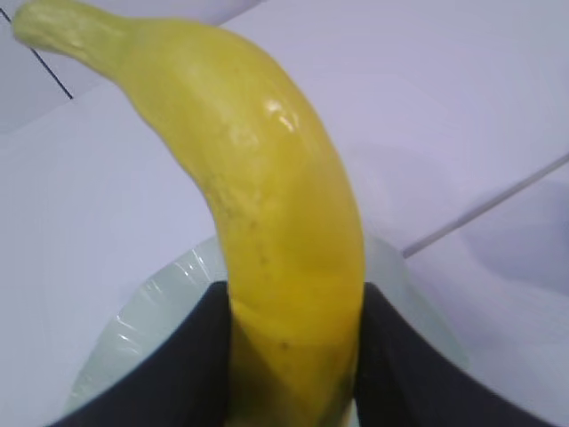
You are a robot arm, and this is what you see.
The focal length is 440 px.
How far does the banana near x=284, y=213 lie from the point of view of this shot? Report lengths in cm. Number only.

9.3

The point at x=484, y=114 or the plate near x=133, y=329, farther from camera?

point at x=484, y=114

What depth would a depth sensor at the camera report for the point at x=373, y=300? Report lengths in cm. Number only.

10.5

